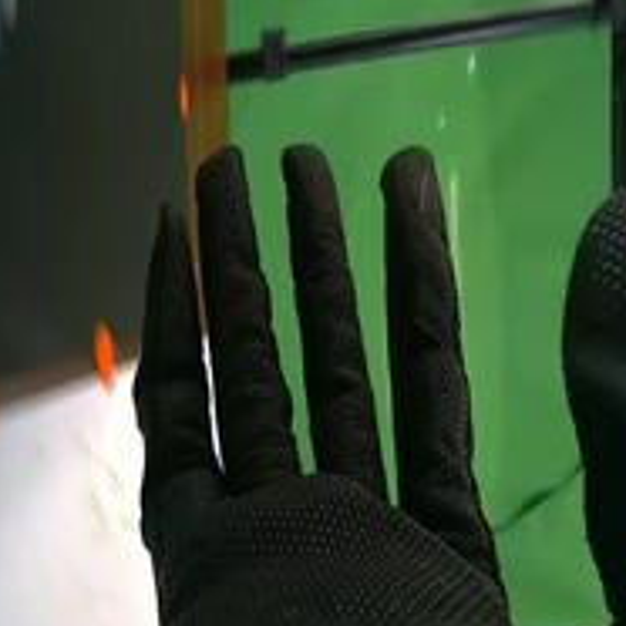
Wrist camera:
The image puts the spot at pixel (21, 301) at a depth of 16.6 centimeters.
The distance from the camera to the spot at pixel (126, 203) is 24.3 centimeters.
The Euclidean distance from the spot at pixel (533, 62) to the spot at pixel (344, 163) measures 62.7 centimeters.
Looking at the spot at pixel (8, 85) and the spot at pixel (604, 68), the camera sits closer to the spot at pixel (8, 85).
